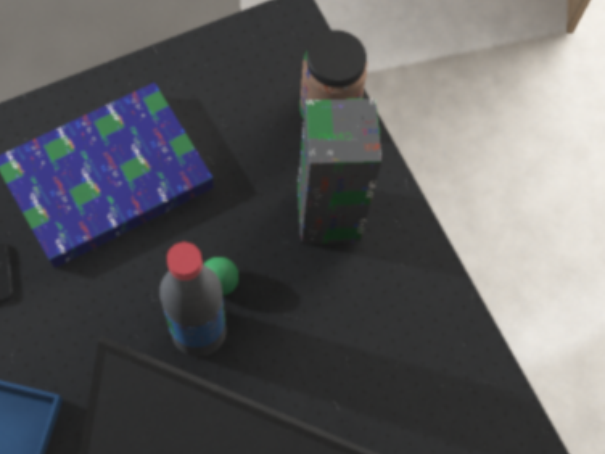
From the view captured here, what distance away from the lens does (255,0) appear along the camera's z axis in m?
2.10

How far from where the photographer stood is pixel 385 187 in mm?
1184

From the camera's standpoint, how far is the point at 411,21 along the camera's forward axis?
2.10 metres

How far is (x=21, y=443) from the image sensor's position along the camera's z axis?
105.1cm
